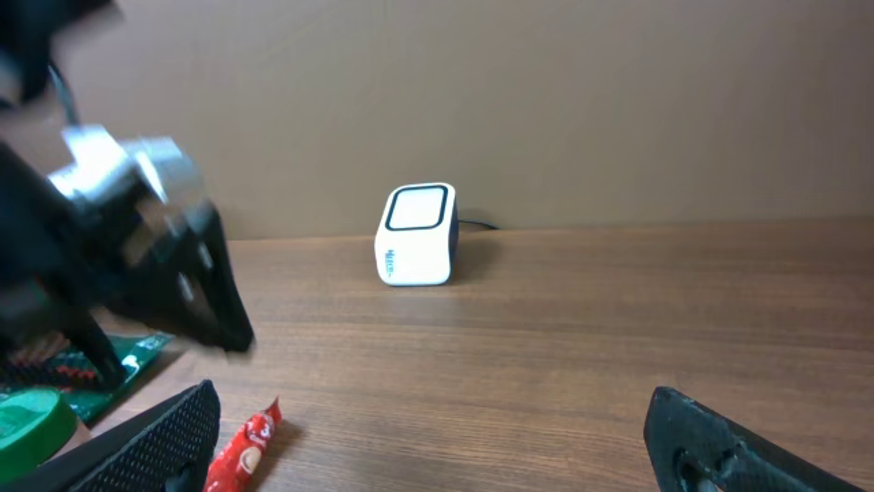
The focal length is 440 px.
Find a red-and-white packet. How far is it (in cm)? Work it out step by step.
Position in the image: (232, 469)
Opposite edges: (231, 439), (261, 455)
Apparent size = √((261 − 231)² + (455 − 439)²) = 34 px
Physical size ≈ 2.4 cm
Depth = focal length × physical size / apparent size = 440 × 2.4 / 34 = 31.1 cm
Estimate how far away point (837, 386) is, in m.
0.311
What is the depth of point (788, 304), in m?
0.400
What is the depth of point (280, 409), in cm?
37.4
